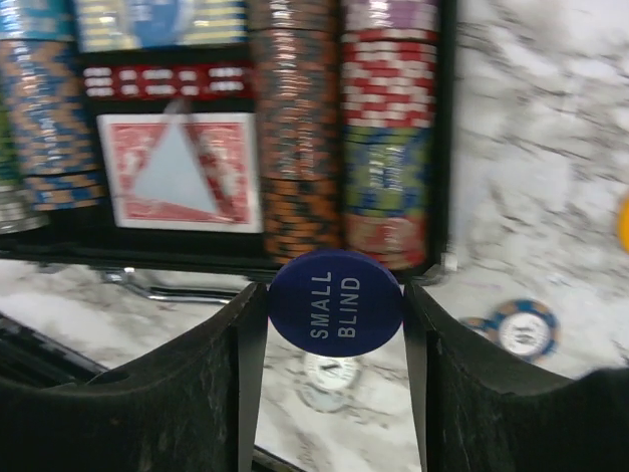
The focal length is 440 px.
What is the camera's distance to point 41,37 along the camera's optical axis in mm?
231

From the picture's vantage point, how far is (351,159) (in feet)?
0.67

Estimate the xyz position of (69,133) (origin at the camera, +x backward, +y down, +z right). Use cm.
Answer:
(-24.8, -5.6, -13.2)

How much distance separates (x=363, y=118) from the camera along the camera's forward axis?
7.56 inches

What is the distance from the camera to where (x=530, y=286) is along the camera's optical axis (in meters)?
0.24

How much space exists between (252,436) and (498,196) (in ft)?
0.58

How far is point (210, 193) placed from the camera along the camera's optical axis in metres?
0.25

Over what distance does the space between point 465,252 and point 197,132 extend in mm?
162

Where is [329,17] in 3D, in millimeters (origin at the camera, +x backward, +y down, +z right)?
(-193, -97, 7)

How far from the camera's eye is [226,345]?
9.6cm

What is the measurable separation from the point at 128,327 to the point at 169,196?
5.00 inches

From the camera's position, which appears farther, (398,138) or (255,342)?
(398,138)

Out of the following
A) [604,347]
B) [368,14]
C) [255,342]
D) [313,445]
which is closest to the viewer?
[255,342]

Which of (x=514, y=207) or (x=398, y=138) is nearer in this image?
(x=398, y=138)

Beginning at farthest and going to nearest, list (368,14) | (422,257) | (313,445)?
(313,445), (422,257), (368,14)

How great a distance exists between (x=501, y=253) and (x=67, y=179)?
24.5cm

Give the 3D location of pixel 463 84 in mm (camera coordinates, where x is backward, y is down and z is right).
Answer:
(-217, -78, 77)

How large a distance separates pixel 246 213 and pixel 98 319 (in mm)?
167

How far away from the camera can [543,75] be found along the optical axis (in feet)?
0.68

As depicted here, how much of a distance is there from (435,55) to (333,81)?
0.05m

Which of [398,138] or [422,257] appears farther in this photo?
[422,257]

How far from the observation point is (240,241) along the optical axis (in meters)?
0.25

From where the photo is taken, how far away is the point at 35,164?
24.8 centimetres
